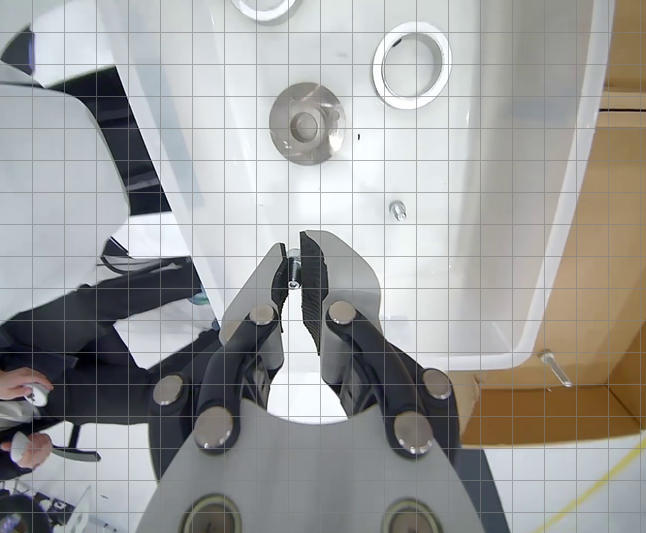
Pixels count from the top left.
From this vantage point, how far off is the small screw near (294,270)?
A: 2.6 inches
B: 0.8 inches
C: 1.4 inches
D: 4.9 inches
D
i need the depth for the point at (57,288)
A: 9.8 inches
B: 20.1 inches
A
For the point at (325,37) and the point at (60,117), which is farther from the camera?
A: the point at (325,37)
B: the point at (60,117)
B
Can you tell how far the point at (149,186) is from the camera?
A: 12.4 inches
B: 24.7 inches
B
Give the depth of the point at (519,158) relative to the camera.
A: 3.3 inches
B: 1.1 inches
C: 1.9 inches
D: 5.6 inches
D
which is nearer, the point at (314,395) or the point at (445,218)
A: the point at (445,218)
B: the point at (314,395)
A
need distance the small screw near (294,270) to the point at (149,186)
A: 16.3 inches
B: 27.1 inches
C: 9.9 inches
B
